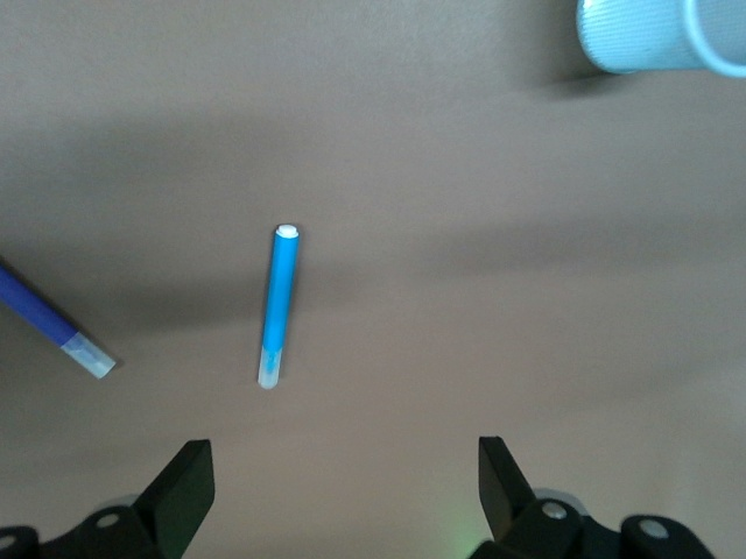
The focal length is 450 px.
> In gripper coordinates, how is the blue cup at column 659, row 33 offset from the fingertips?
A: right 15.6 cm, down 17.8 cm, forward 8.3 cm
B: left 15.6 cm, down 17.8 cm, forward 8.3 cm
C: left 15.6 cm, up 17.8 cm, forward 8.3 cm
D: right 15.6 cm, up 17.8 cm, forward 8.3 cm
D: right 15.6 cm, up 17.8 cm, forward 8.3 cm
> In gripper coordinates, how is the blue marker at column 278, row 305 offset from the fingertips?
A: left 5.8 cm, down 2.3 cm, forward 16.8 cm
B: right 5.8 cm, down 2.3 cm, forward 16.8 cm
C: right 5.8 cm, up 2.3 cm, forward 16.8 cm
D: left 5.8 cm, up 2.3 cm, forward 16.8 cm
D: left 5.8 cm, up 2.3 cm, forward 16.8 cm
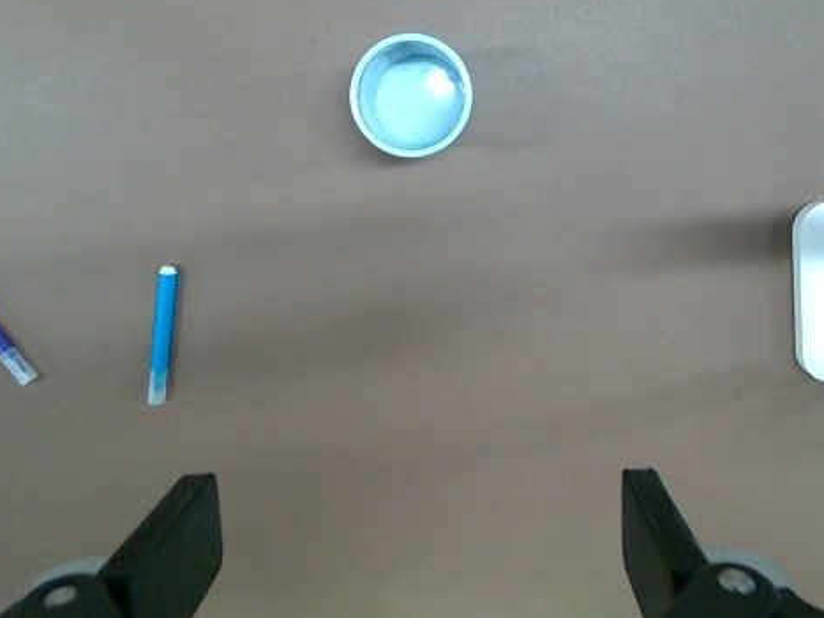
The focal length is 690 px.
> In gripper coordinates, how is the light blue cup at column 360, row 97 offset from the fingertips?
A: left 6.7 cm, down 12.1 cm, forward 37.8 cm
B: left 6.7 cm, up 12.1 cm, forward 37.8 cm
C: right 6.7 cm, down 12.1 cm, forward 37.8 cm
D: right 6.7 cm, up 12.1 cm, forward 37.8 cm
B: left 6.7 cm, up 12.1 cm, forward 37.8 cm
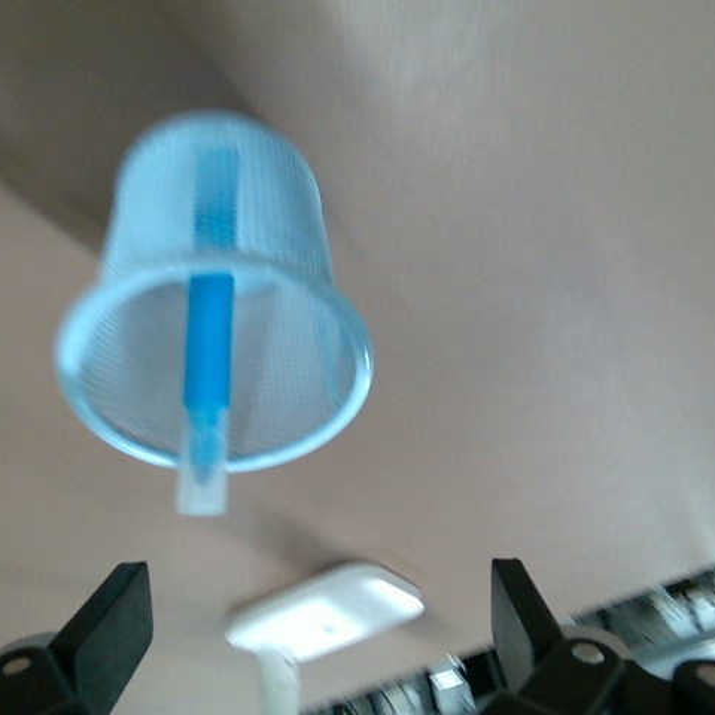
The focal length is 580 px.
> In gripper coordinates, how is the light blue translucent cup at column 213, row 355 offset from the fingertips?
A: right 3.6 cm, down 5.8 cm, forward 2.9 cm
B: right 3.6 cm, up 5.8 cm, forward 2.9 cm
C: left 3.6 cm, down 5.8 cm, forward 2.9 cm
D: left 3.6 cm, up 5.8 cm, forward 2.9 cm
D: left 3.6 cm, up 5.8 cm, forward 2.9 cm
